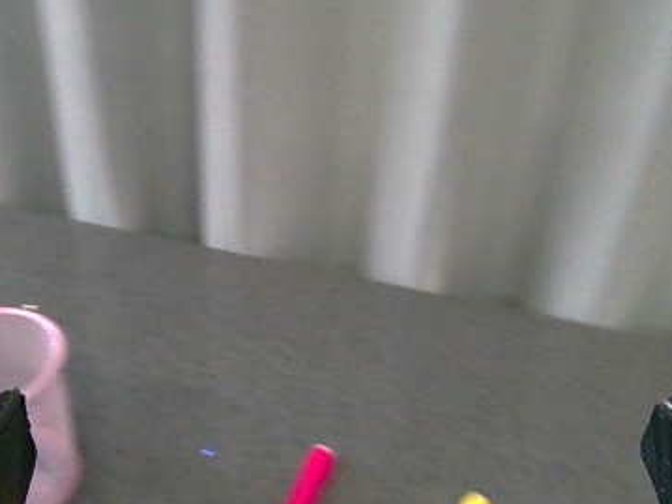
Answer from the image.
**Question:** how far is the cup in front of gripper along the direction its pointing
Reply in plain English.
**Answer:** Close to 26.4cm.

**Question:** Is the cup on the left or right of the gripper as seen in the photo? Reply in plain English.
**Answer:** Looks like left.

